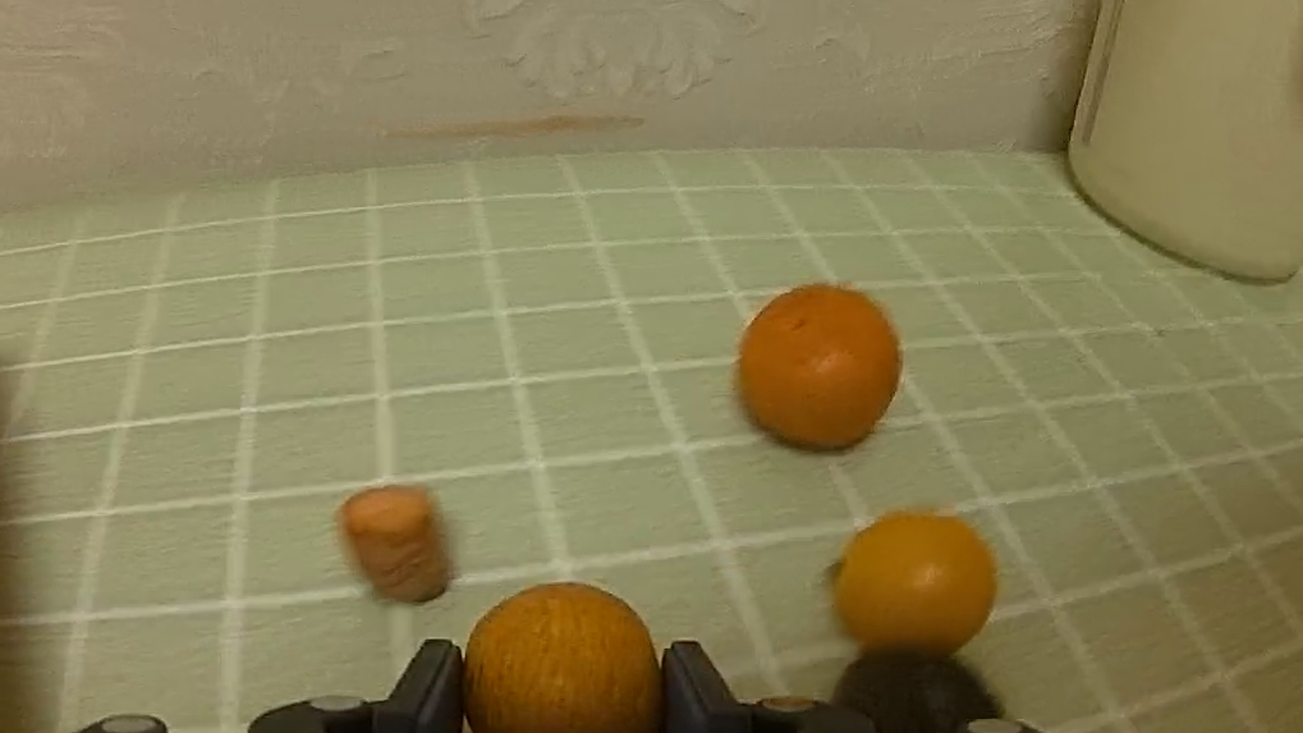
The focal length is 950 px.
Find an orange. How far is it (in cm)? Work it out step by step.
Location: (819, 354)
Edge pixels: (819, 284), (819, 448)
Apparent span = 448 - 284 = 164 px
True span ≈ 4.2 cm
Depth = focal length · true span / apparent span = 950 · 4.2 / 164 = 24.3 cm
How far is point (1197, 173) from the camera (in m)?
0.320
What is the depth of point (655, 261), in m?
0.316
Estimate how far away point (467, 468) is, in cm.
23.9
